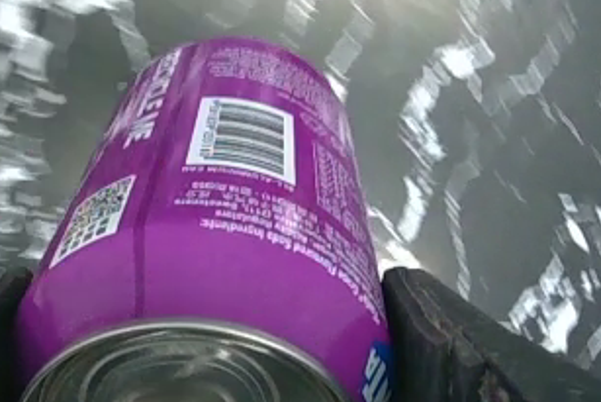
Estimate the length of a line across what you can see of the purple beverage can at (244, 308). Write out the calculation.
Real size ≈ 5.6 cm
Opposite edges: (20, 308), (382, 308)
Apparent size = 382 − 20 = 362 px
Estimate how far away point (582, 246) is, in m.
0.37
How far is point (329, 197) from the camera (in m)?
0.14
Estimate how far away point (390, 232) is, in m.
0.36
